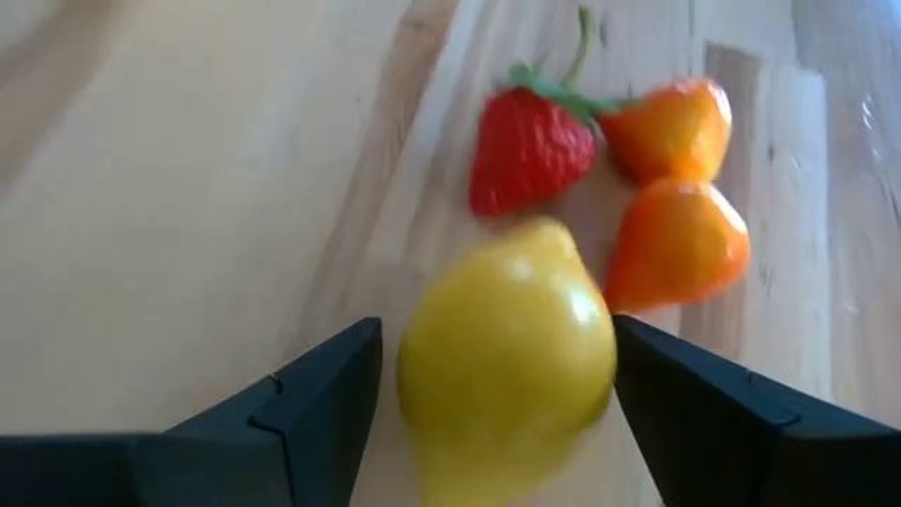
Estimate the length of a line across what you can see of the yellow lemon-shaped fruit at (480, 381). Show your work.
Actual size ≈ 4.5 cm
Endpoints: (406, 418), (609, 317)
Apparent size = sqrt((609 - 406)^2 + (418 - 317)^2) = 227 px
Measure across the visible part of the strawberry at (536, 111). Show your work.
Actual size ≈ 2.8 cm
Endpoints: (483, 111), (591, 111)
Apparent size = 591 - 483 = 108 px
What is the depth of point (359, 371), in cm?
8.6
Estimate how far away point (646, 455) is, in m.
0.09
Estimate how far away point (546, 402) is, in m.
0.08
